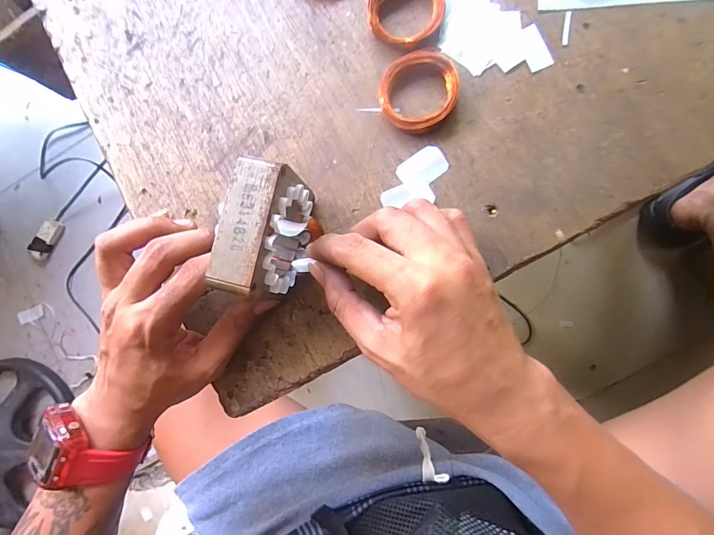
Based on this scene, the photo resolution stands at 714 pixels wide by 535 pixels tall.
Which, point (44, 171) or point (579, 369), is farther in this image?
point (44, 171)

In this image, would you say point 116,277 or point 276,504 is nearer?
point 116,277

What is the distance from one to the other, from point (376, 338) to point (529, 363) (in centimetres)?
8.8

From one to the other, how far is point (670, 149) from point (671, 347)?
0.577 meters

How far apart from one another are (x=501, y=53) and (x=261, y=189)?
191 millimetres

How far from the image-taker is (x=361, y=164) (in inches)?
10.50

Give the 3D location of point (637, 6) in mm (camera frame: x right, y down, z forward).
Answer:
(185, -172, 248)

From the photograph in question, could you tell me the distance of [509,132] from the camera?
0.253m

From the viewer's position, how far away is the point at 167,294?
0.718 feet

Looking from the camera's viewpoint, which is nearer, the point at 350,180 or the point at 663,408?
the point at 350,180

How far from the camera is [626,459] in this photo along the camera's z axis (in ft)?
0.717

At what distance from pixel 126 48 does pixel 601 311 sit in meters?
0.790

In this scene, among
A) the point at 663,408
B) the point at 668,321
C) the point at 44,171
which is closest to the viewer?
the point at 663,408

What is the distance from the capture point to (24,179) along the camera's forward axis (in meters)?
1.071

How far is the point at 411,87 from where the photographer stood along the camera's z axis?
10.46 inches

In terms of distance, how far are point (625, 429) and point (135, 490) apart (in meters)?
0.908

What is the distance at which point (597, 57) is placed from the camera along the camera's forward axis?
9.81 inches

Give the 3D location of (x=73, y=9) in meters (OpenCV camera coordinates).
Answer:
(-0.229, -0.209, 0.305)

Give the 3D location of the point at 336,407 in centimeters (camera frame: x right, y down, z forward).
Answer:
(-2.5, 17.1, 45.9)

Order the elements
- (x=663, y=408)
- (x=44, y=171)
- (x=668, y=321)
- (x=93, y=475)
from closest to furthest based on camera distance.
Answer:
(x=93, y=475)
(x=663, y=408)
(x=668, y=321)
(x=44, y=171)

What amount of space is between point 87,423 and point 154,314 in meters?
0.102

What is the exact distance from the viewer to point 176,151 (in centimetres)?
28.6

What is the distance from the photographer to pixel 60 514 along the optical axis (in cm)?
24.6
